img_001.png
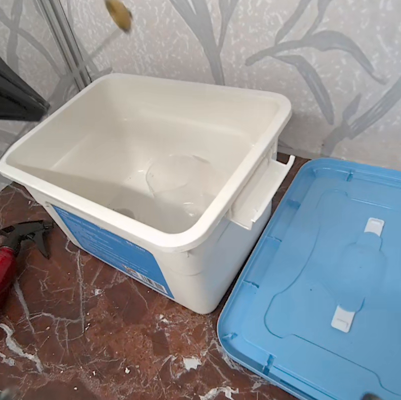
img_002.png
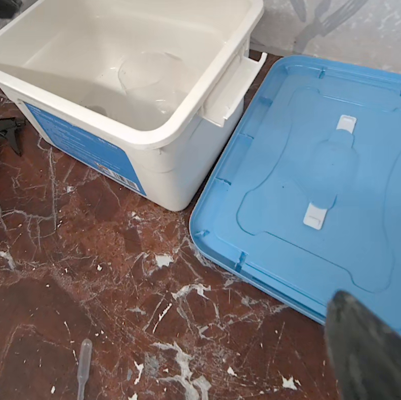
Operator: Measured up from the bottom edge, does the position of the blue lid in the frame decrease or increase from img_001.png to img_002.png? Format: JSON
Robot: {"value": "increase"}
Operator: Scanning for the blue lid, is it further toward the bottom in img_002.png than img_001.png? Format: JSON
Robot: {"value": "no"}
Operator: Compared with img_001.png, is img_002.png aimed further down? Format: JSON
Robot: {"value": "yes"}
